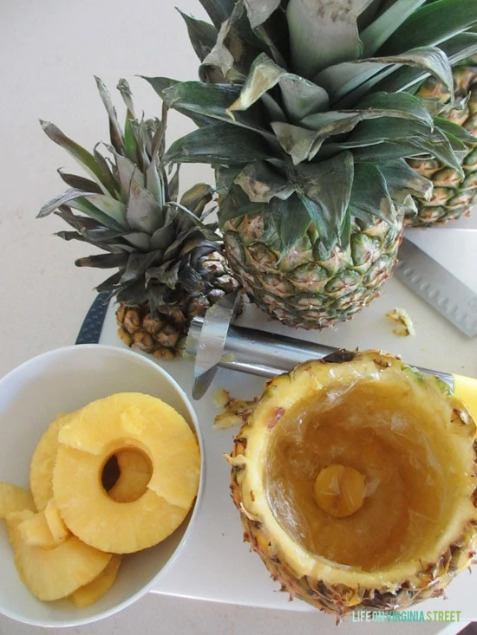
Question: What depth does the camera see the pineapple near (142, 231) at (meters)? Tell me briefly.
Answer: Roughly 0.534 m.

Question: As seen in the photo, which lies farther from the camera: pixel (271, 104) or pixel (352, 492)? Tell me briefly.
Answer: Pixel (352, 492), I'd say.

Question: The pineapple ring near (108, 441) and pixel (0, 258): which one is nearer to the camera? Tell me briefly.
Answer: The pineapple ring near (108, 441), it seems.

